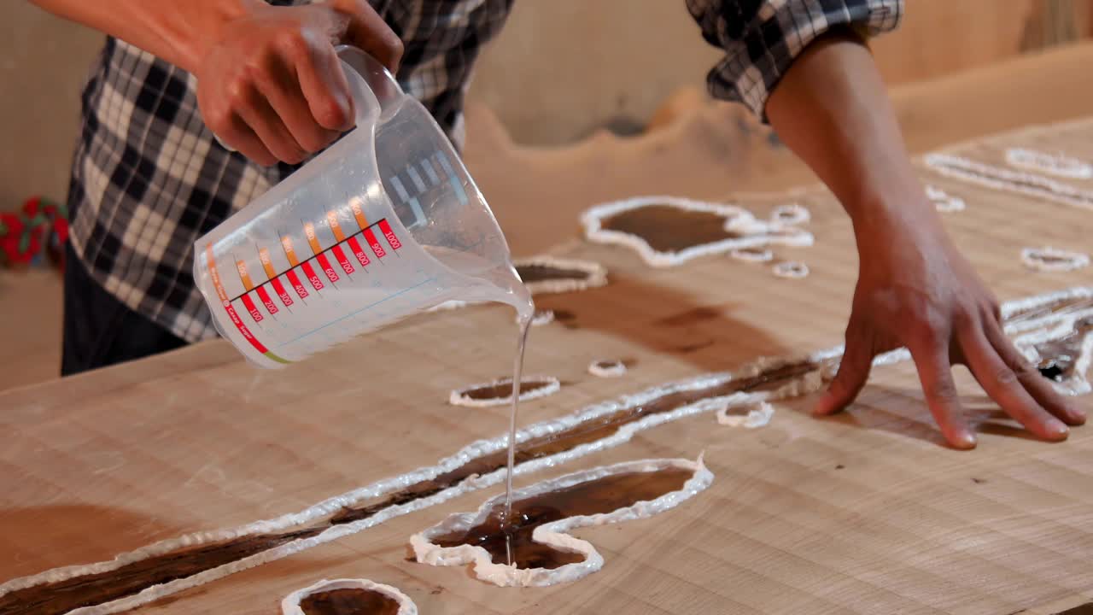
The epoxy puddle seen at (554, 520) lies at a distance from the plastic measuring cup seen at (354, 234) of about 22 cm.
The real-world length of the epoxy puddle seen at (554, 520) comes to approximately 17 cm.
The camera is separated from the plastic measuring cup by 92 cm.
